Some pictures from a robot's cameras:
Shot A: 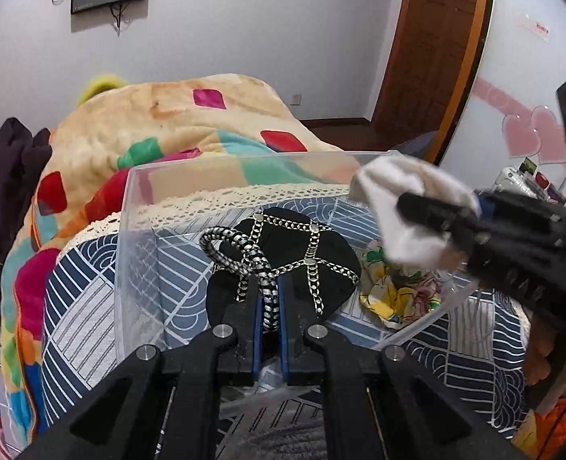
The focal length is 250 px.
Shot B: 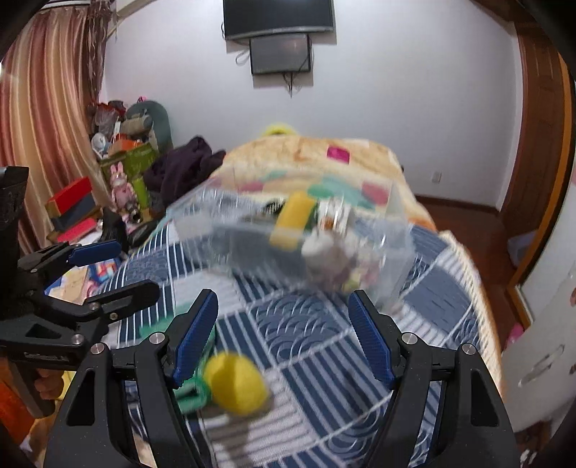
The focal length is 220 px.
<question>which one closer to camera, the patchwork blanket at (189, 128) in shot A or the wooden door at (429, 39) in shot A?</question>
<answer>patchwork blanket</answer>
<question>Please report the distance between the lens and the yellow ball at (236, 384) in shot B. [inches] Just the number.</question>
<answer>4.5</answer>
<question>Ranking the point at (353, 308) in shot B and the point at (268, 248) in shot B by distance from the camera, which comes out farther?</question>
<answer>point at (268, 248) in shot B</answer>
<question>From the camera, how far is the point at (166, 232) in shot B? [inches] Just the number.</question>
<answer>12.7</answer>
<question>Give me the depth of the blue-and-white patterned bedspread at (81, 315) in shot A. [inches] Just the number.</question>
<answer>5.3</answer>
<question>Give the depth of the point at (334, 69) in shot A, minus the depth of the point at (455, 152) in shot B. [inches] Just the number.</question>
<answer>13.3</answer>
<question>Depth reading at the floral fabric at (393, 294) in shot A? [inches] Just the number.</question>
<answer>6.9</answer>
